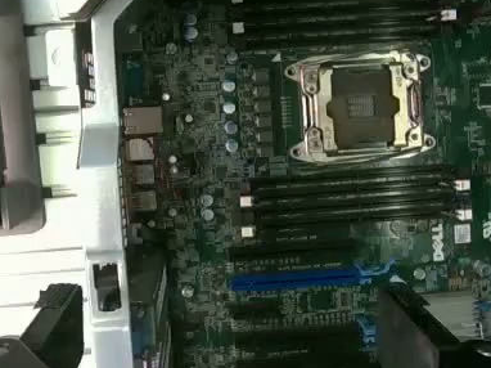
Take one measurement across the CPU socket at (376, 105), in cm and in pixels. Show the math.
Actual size ~ 8.3 cm
Endpoints: (302, 111), (420, 103)
Size in the image = sqrt((420 - 302)**2 + (111 - 103)**2) = 118 px
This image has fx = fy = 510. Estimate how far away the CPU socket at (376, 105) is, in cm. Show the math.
Depth = focal length * actual size / size in the image = 510 * 8.3 / 118 = 35.9 cm
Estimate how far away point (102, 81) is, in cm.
21.8
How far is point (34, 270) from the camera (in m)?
0.37
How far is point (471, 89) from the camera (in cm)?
35.6
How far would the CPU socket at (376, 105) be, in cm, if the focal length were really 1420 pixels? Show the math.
Depth = focal length * actual size / size in the image = 1420 * 8.3 / 118 = 99.9 cm
